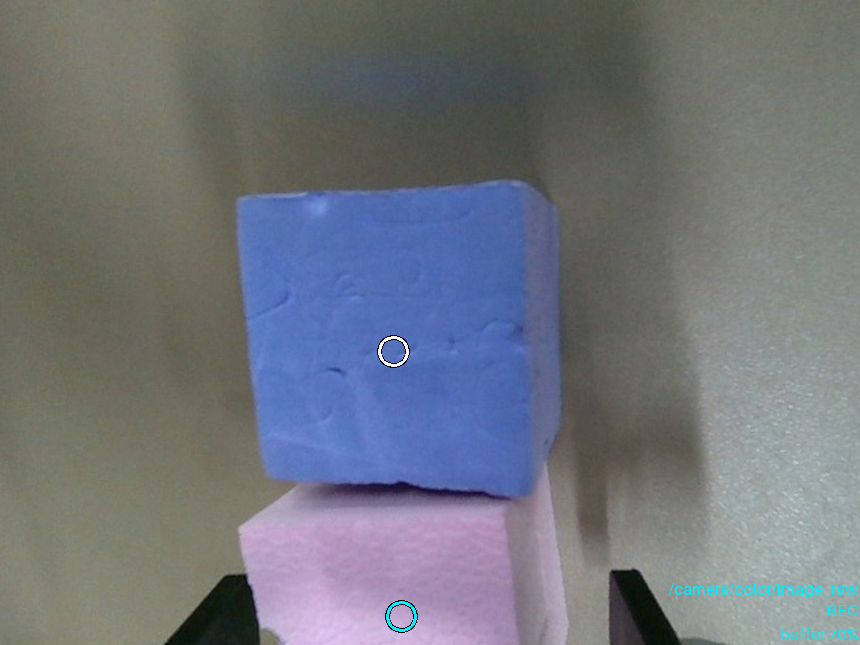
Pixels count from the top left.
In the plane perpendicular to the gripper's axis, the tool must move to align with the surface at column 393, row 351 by 0.5 centimetres to the left and 6.7 centimetres up.
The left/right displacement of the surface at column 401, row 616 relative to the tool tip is 0.5 centimetres to the left.
